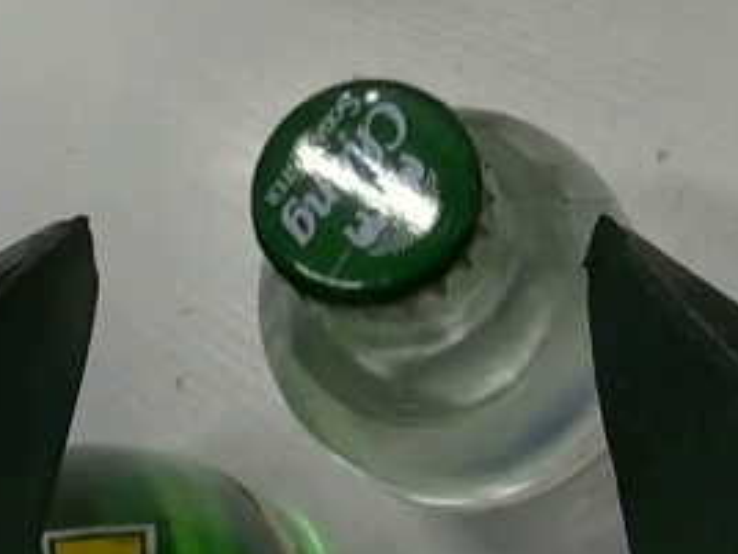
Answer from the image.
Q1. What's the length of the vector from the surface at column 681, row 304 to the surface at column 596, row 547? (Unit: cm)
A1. around 16.8 centimetres

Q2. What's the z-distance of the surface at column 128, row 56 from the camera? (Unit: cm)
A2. around 32.5 centimetres

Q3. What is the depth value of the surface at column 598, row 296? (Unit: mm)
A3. around 141 millimetres

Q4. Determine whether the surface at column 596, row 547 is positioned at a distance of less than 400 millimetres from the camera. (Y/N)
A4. Y

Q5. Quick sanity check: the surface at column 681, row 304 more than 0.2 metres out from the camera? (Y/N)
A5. N

